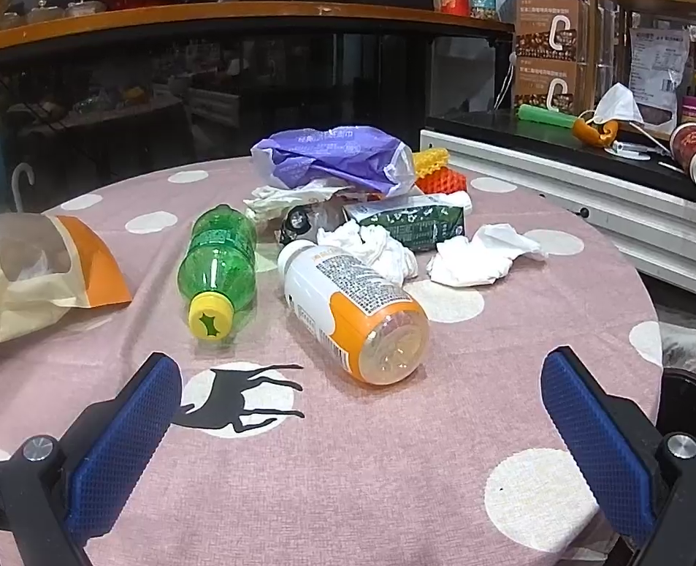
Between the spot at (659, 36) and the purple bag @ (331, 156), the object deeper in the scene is the spot at (659, 36).
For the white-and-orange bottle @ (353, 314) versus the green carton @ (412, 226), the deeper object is the green carton.
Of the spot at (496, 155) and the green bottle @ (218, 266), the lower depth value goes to the green bottle @ (218, 266).
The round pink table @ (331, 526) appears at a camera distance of one hundred ninety-five millimetres.
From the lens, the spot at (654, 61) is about six hundred ninety-two millimetres away.
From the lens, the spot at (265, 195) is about four hundred twenty-one millimetres away.
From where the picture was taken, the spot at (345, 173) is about four hundred six millimetres away.
